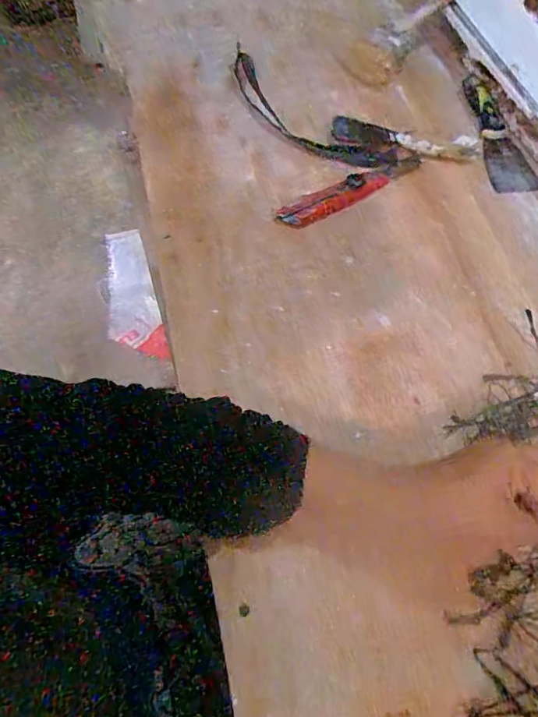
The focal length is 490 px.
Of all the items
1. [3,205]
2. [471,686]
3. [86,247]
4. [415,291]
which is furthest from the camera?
[86,247]

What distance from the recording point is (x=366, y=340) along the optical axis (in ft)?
1.494

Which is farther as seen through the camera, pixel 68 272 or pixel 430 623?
pixel 68 272

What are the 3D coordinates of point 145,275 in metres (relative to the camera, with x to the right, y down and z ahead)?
(-0.381, -0.256, 1.519)

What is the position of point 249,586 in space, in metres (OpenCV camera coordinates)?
(-0.014, 0.166, 0.359)

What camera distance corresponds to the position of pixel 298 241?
20.00 inches

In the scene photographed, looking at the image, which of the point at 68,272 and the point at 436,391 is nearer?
the point at 436,391

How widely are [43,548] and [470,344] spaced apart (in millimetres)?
403

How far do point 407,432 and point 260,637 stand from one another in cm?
19.6

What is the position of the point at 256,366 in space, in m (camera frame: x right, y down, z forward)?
(-0.011, 0.007, 0.436)

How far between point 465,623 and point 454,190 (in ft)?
1.411

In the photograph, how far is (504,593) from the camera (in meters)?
0.360

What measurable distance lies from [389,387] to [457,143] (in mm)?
325

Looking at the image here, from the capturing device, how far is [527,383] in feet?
1.464

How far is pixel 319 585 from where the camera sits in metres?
0.361

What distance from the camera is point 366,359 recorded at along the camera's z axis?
44.6 centimetres

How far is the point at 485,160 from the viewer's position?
57.5 centimetres

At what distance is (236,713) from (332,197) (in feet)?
1.538

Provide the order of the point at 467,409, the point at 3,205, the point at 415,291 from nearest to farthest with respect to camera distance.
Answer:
the point at 467,409 → the point at 415,291 → the point at 3,205

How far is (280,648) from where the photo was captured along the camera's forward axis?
34.4 cm

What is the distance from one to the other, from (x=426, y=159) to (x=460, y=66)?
0.523 ft

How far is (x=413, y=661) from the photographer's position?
0.340m
